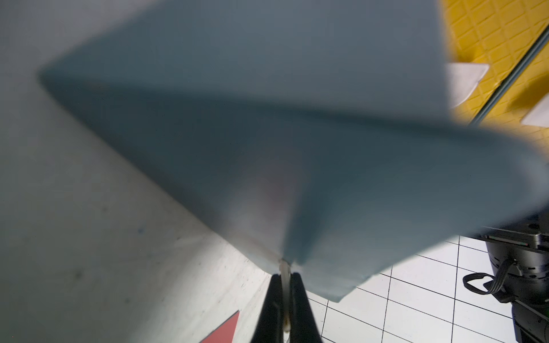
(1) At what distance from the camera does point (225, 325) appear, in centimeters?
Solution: 12.1 centimeters
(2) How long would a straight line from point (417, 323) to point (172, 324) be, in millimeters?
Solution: 735 millimeters
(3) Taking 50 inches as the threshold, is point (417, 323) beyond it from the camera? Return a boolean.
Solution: false
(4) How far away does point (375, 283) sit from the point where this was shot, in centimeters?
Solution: 59.8 centimeters
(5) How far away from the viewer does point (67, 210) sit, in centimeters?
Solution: 3.8 centimeters
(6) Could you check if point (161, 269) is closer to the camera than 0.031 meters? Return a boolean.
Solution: false
